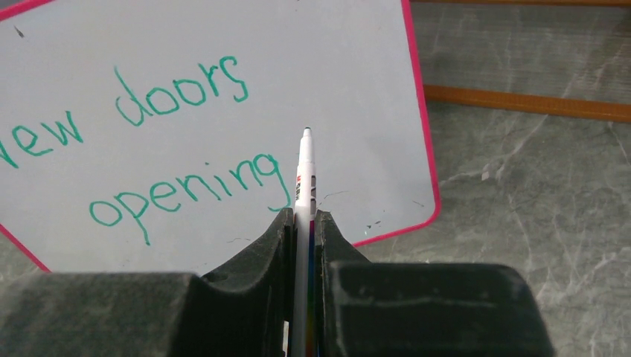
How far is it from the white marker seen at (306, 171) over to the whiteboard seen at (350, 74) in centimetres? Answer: 13.0 cm
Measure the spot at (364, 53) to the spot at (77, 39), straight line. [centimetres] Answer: 21.4 cm
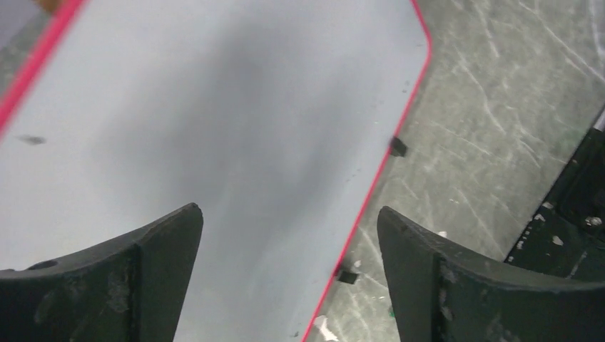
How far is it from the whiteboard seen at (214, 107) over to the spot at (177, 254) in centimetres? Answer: 10.3 cm
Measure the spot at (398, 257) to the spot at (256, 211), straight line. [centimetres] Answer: 13.8 cm
